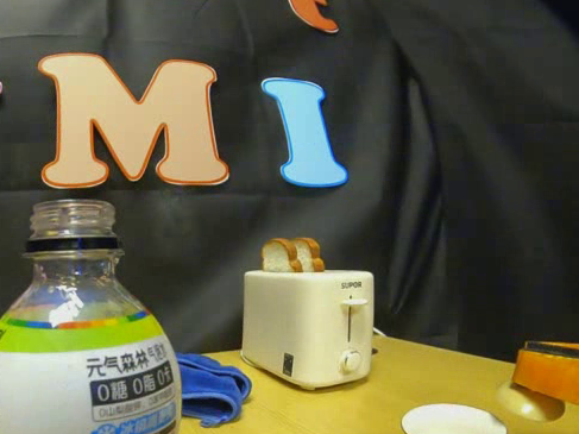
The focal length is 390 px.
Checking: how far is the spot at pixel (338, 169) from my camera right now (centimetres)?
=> 87.6cm
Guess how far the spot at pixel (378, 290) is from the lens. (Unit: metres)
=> 0.871m
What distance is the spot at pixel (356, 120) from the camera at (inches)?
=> 36.9in
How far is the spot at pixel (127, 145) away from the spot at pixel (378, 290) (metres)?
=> 0.642m
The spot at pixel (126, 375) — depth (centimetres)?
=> 8.6cm
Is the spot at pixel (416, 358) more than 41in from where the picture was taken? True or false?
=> false
